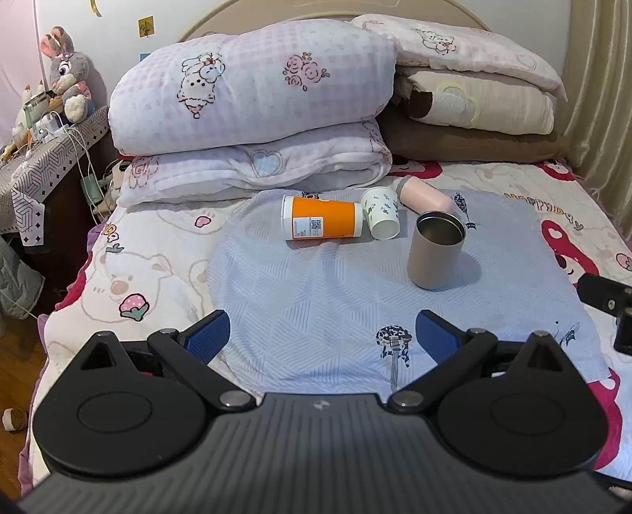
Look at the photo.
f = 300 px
If this photo were mirrored left to right, would the pink bottle at x=418, y=195 end up on the right half?
No.

If this photo were flipped top-to-bottom, on which side of centre would the grey metal cup at x=439, y=233 be: right or left?
Right.

Which way should the pink bottle at x=418, y=195 be pushed to move it toward the middle of the photo, right or left?
Left.

To move the view from the orange canister over to the grey metal cup at x=439, y=233, should the frame pan left or right?
Right.

